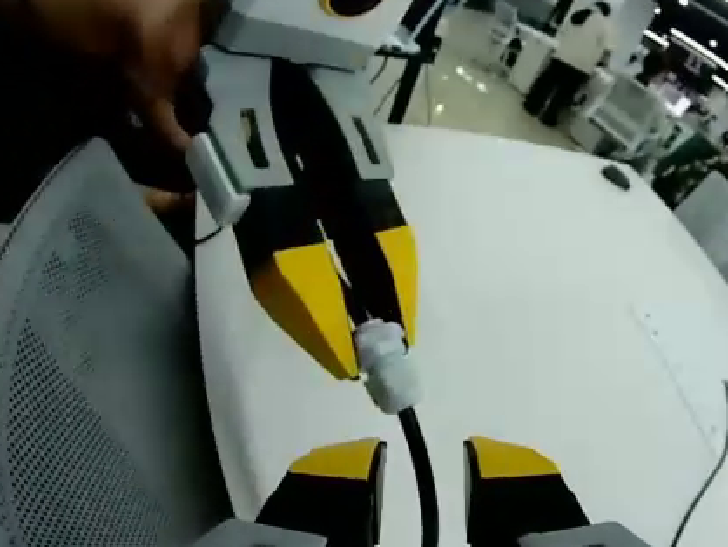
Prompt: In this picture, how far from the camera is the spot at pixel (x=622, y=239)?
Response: ~0.596 m

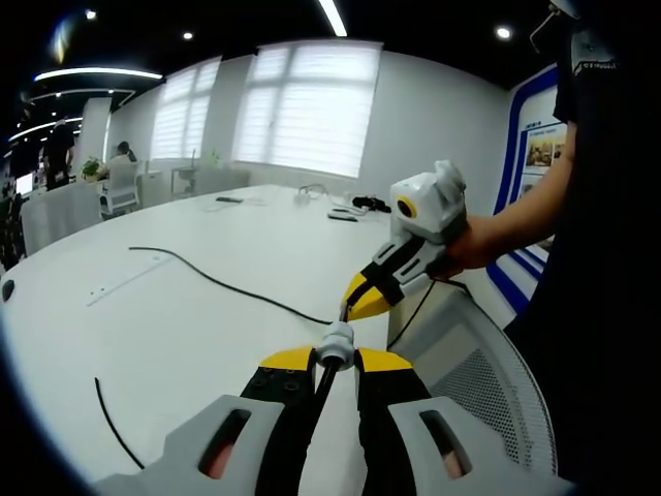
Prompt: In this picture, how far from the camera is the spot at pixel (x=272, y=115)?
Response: ~2.351 m

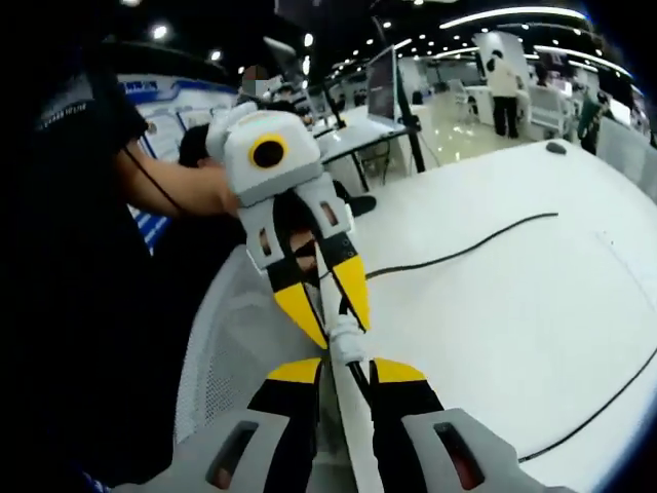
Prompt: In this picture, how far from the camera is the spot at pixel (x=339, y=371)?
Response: ~0.268 m

